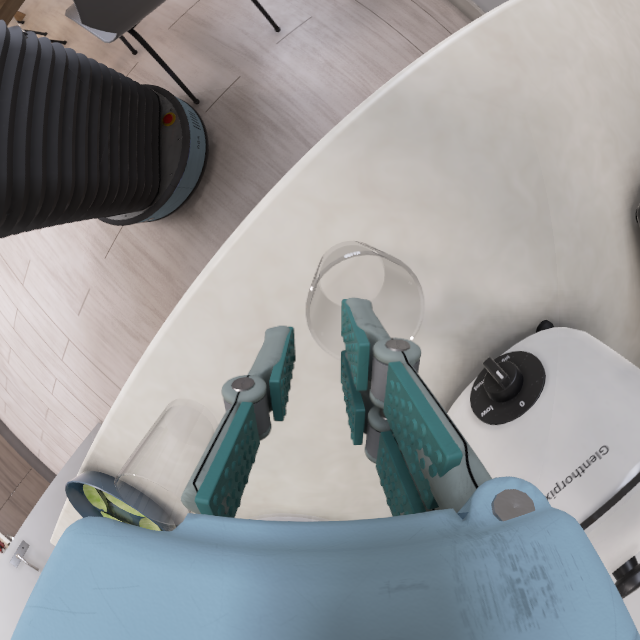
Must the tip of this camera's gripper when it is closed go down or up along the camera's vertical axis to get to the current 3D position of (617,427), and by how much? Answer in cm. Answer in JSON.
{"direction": "down", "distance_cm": 5.0}

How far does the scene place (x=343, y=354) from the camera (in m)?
0.143

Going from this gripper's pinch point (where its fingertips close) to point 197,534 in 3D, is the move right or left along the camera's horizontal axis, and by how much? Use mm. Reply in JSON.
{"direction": "left", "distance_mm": 17}

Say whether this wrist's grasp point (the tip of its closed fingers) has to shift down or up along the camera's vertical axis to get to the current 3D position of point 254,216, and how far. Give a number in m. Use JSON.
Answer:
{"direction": "up", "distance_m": 0.097}

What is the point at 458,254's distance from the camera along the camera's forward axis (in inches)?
9.02

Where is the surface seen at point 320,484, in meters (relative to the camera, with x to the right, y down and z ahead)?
(0.001, 0.198, 0.329)

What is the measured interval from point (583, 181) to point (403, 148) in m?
0.195

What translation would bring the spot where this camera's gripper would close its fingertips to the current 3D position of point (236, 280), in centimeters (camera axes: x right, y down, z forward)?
(-6.7, -4.9, 10.9)

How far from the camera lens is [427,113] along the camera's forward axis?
187 mm

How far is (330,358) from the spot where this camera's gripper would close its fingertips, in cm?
13.6

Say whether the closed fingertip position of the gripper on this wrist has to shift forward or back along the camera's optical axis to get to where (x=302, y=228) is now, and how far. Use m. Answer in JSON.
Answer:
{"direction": "forward", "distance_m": 0.094}

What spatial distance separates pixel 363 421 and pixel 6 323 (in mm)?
2372

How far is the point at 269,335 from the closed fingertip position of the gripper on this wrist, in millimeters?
24

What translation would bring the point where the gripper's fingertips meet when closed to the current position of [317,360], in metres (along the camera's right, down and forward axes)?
(-0.001, 0.018, 0.136)

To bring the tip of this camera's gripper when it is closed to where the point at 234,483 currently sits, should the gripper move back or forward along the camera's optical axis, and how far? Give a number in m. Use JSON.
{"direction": "back", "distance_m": 0.063}

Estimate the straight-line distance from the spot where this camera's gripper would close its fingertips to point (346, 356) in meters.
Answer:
0.017

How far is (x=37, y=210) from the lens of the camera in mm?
360

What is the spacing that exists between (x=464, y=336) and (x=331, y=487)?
0.770ft

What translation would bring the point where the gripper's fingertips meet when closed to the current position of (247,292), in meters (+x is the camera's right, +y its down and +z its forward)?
(-0.058, -0.040, 0.113)

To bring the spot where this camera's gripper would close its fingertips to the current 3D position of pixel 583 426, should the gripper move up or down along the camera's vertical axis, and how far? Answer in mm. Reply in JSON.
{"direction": "down", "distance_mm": 52}
